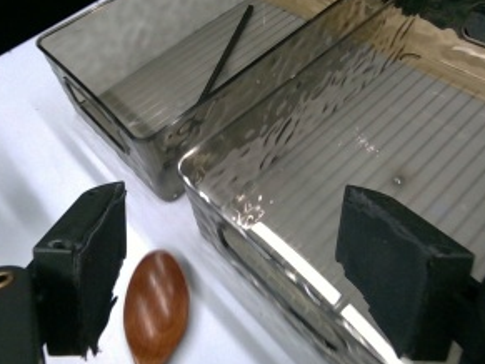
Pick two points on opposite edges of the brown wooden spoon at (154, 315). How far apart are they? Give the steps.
True size ≈ 4.0 cm
Edges: (123, 313), (187, 318)
Size in the image = √((187 − 123)² + (318 − 313)²) = 64 px
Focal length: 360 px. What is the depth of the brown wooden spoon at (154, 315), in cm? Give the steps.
Depth = focal length × true size / size in the image = 360 × 4.0 / 64 = 22.5 cm
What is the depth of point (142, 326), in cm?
21.7
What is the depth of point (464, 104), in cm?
28.5
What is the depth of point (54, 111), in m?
0.360
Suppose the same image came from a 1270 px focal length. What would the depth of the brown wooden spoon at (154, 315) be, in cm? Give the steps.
Depth = focal length × true size / size in the image = 1270 × 4.0 / 64 = 79.4 cm
